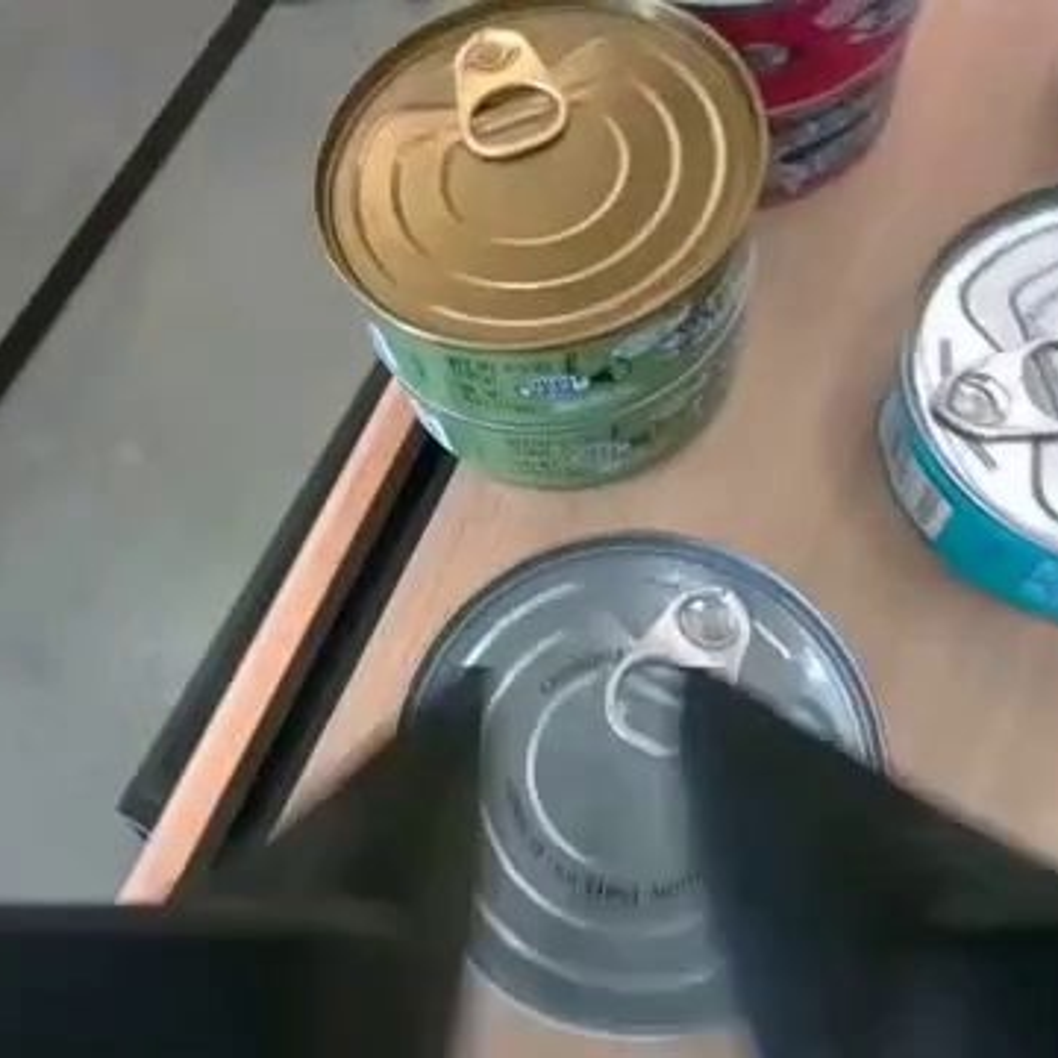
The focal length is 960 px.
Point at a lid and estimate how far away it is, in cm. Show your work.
Pixel: (545, 136)
Edges: (318, 174), (759, 174)
Apparent span = 759 - 318 = 441 px
Actual span ≈ 8.7 cm
Distance = focal length · actual span / apparent span = 960 · 8.7 / 441 = 18.9 cm
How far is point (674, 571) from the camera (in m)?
0.176
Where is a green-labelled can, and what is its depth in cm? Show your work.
Pixel: (586, 454)
Edges: (457, 455), (725, 388)
Apparent span = √((725 - 457)² + (455 - 388)²) = 276 px
Actual span ≈ 6.4 cm
Distance = focal length · actual span / apparent span = 960 · 6.4 / 276 = 22.3 cm
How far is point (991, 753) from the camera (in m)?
0.191
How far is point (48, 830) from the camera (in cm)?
116.3
